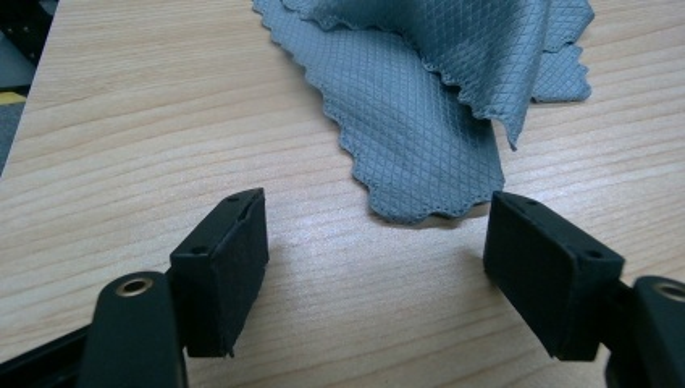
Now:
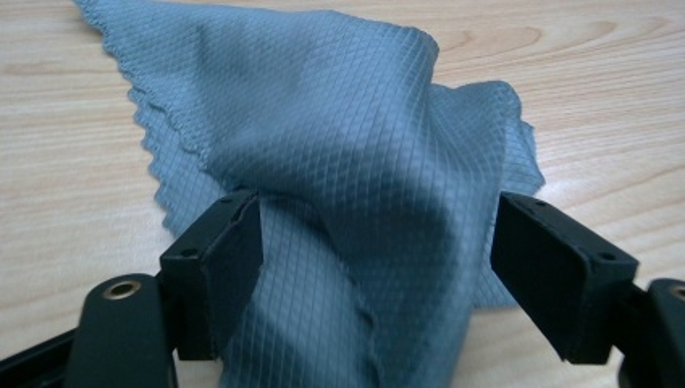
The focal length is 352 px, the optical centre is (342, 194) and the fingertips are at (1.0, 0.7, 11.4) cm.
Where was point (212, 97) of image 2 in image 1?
out of view
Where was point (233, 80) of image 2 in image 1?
out of view
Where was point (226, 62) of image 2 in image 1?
out of view
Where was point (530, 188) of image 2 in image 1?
[580, 20]
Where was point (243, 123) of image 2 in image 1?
out of view
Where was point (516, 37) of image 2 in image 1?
out of view
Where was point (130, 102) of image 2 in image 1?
out of view
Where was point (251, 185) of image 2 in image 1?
[348, 20]
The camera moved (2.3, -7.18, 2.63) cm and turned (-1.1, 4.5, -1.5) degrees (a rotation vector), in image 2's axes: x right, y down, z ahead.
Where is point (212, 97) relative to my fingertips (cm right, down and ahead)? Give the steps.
Match in image 1: out of view, so can't triangulate
Estimated depth ≈ 14.0 cm
Right of the camera = (x - centre x) × depth / focal length = (212 - 342) × 14.0 / 352 = -5.2 cm
Down from the camera = (y - centre y) × depth / focal length = (97 - 194) × 14.0 / 352 = -3.9 cm
Offset = (right, down, depth) - fingertips = (-5.2, -3.9, 14.0) - (1.0, 0.7, 11.4) = (-6.2, -4.6, 2.6) cm
Would closing now pinch that exact spot? no
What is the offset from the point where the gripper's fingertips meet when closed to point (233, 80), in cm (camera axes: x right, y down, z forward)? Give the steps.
Match in image 1: out of view, so can't triangulate
Estimated depth ≈ 13.4 cm
Right of the camera = (x - centre x) × depth / focal length = (233 - 342) × 13.4 / 352 = -4.1 cm
Down from the camera = (y - centre y) × depth / focal length = (80 - 194) × 13.4 / 352 = -4.3 cm
Offset = (right, down, depth) - fingertips = (-4.1, -4.3, 13.4) - (1.0, 0.7, 11.4) = (-5.1, -5.0, 2.0) cm
Would closing now pinch that exact spot? no
